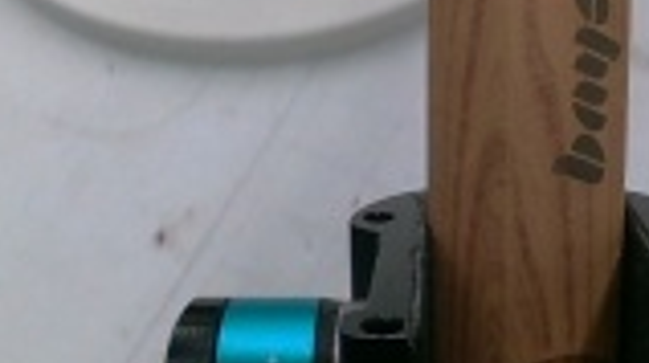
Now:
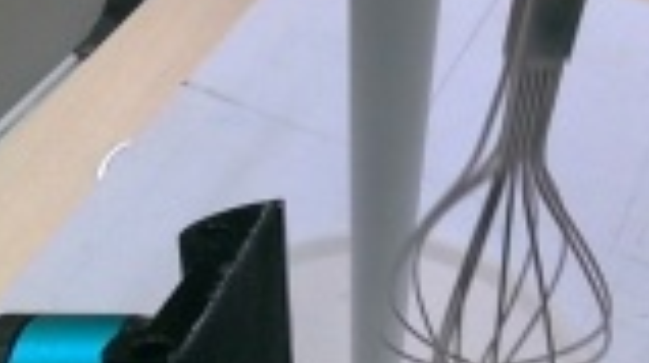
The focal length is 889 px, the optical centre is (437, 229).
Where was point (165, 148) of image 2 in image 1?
out of view
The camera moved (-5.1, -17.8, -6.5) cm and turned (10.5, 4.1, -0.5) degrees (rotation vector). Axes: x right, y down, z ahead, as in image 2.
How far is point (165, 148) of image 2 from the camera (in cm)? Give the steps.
In image 1: out of view, so can't triangulate
Depth ≈ 46.7 cm
